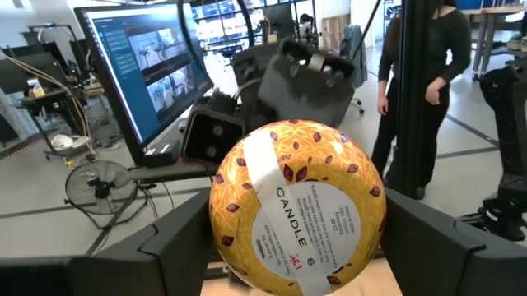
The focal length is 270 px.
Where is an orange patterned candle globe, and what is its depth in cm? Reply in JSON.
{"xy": [299, 198], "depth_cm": 8.2}
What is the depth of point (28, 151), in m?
4.71
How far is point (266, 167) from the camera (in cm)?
8.2
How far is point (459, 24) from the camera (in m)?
1.33
